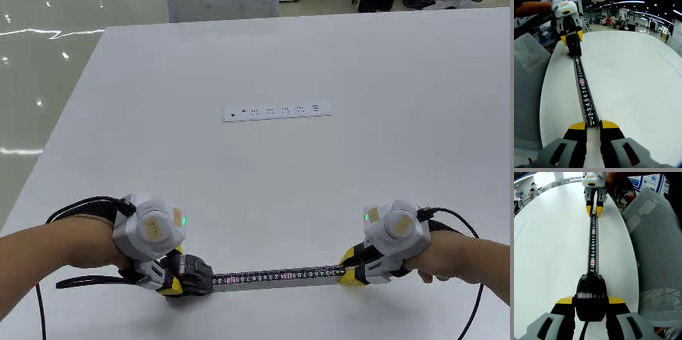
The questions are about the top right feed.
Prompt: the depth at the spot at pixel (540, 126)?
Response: 0.111 metres

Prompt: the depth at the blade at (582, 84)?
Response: 0.169 metres

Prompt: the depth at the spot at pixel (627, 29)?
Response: 3.380 metres

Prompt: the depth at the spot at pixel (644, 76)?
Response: 0.189 metres

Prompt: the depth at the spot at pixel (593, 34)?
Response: 0.464 metres

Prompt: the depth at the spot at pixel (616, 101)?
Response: 0.149 metres

